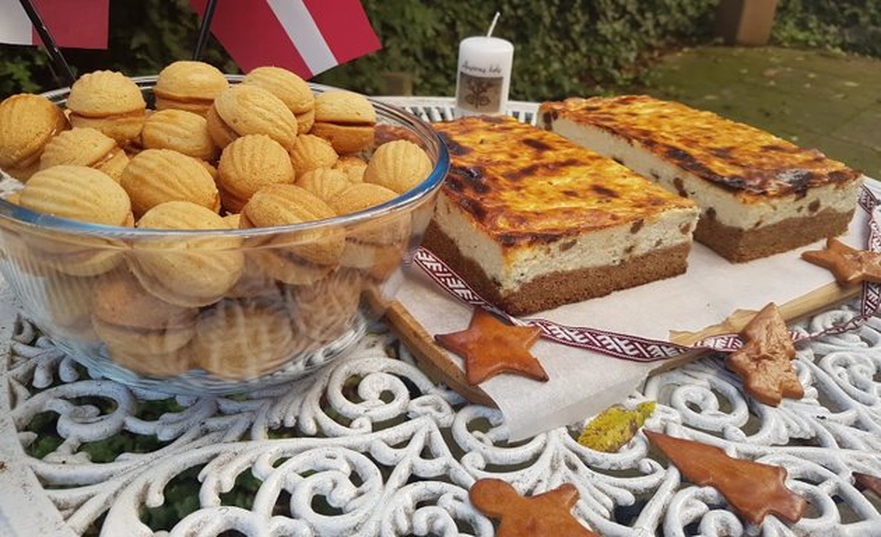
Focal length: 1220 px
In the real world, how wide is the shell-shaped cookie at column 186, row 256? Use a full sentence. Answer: Edge to edge, the shell-shaped cookie at column 186, row 256 spans 3.8 cm.
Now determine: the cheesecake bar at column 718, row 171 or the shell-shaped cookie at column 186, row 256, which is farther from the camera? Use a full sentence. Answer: Of the cheesecake bar at column 718, row 171 and the shell-shaped cookie at column 186, row 256, the more remote from the camera is the cheesecake bar.
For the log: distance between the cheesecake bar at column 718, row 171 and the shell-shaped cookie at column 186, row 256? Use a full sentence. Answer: From the cheesecake bar at column 718, row 171 to the shell-shaped cookie at column 186, row 256 it is 35.1 cm.
